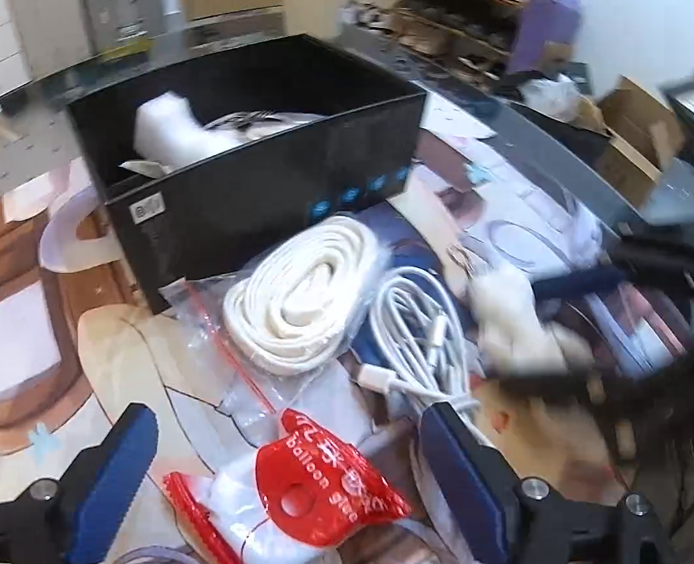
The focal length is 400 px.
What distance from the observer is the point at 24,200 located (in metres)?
0.216

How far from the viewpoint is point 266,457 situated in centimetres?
12.6

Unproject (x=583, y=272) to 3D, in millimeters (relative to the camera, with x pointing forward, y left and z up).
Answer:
(184, -126, 6)

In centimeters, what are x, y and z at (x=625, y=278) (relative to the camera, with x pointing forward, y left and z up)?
(16.8, -14.6, 0.4)

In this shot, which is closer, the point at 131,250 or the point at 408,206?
the point at 131,250

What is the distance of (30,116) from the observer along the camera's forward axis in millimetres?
300

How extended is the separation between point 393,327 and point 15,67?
1821mm

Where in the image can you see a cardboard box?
(627, 135)

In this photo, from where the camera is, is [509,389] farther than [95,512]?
Yes

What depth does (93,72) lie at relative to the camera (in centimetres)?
36.9

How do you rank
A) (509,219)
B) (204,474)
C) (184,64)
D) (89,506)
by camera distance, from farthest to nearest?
(509,219) → (184,64) → (204,474) → (89,506)

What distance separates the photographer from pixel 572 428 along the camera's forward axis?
169 mm

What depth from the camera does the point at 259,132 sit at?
203 mm

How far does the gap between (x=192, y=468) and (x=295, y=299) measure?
3.35 inches

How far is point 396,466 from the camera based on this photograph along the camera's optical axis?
5.93 inches

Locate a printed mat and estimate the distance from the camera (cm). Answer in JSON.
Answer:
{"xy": [21, 323], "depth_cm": 16.0}

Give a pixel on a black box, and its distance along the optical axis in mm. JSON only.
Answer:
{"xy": [266, 193], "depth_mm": 171}

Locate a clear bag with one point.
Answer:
(311, 291)

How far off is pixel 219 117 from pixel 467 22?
1554mm

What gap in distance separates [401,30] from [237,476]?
6.691 ft

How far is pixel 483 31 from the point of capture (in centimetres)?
128.4
